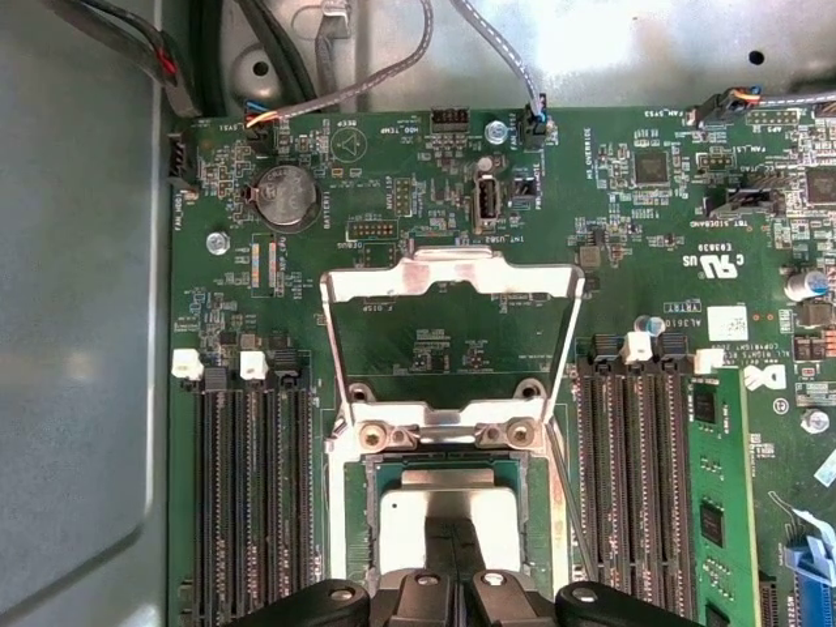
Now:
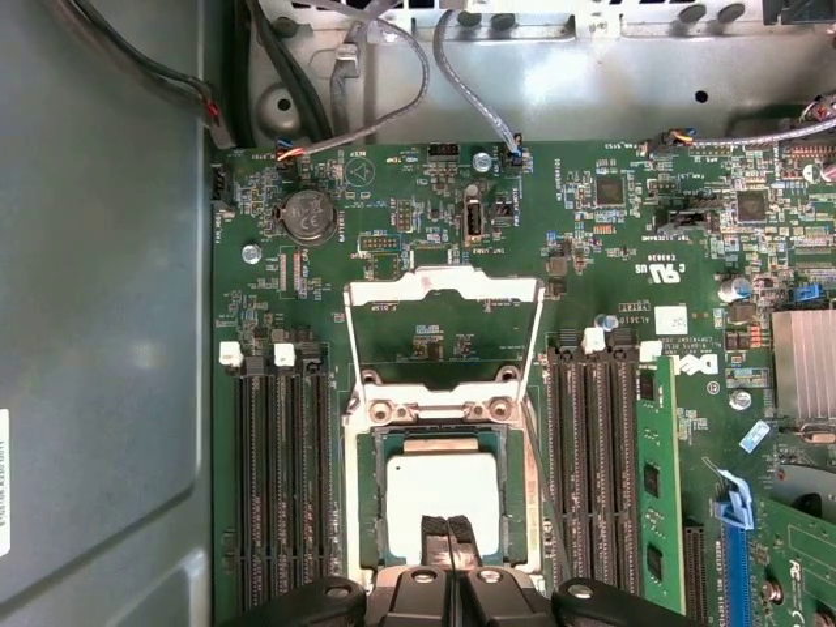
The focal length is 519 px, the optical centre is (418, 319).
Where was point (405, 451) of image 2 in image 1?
[403, 484]
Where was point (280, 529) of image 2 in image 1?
[249, 580]
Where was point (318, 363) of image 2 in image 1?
[294, 376]
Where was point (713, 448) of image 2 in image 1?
[782, 481]
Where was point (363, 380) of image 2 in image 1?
[352, 397]
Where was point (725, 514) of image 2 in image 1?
[801, 563]
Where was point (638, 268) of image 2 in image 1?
[686, 260]
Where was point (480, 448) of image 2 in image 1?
[495, 481]
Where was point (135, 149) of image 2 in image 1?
[54, 101]
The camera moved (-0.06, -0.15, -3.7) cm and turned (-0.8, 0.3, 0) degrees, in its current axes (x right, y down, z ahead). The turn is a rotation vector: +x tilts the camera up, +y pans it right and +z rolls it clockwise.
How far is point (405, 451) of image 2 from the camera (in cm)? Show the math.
In image 1: (403, 484)
Lens distortion: small
Corrected for the turn = (403, 484) rotated by (0.8, -0.3, 0) degrees = (400, 476)
Parallax in y = 476 - 451 = 25 px
Pixels from centre = 476 - 319 = 157 px
Depth = (focal length * move down - pixels from centre * move ahead) / parallax = (519 * (-0.15) - 157 * (-3.7)) / 25 = (-77.85 - (-580.9)) / 25 = 503.05 / 25 = 20.1 cm
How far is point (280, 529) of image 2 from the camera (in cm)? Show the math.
In image 1: (249, 580)
Lens distortion: small
Corrected for the turn = (249, 580) rotated by (0.8, -0.3, 0) degrees = (247, 571)
Parallax in y = 571 - 529 = 42 px
Pixels from centre = 571 - 319 = 252 px
Depth = (focal length * move down - pixels from centre * move ahead) / parallax = (519 * (-0.15) - 252 * (-3.7)) / 42 = (-77.85 - (-932.4)) / 42 = 854.55 / 42 = 20.3 cm
